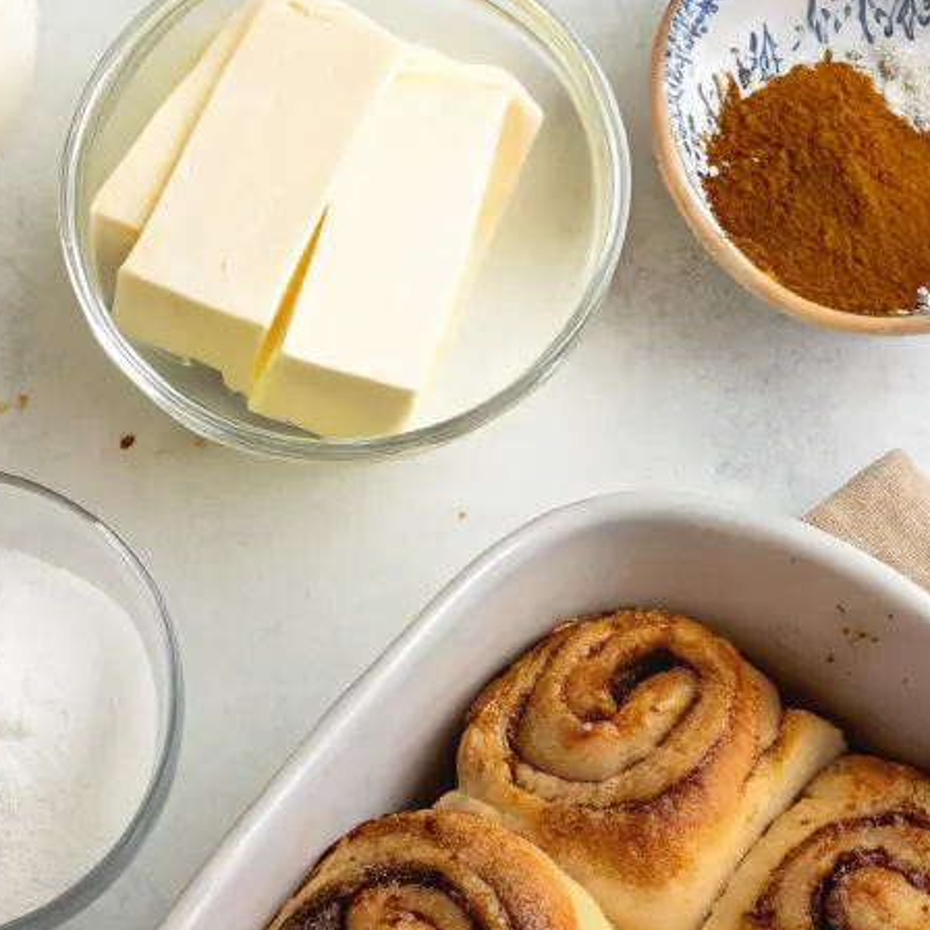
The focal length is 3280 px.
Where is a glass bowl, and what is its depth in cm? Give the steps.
Pixel: (528, 235)
Opposite edges: (77, 113), (625, 227)
Apparent size = √((625 − 77)² + (227 − 113)²) = 560 px
True size ≈ 12.5 cm
Depth = focal length × true size / apparent size = 3280 × 12.5 / 560 = 73.2 cm
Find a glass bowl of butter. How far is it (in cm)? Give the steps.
Pixel: (341, 198)
Opposite edges: (65, 250), (625, 146)
Apparent size = √((625 − 65)² + (250 − 146)²) = 570 px
True size ≈ 12.3 cm
Depth = focal length × true size / apparent size = 3280 × 12.3 / 570 = 70.8 cm
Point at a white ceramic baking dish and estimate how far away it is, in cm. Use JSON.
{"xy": [407, 760], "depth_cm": 66.0}
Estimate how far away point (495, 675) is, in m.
0.660
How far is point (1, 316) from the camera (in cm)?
74.9
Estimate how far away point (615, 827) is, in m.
0.636
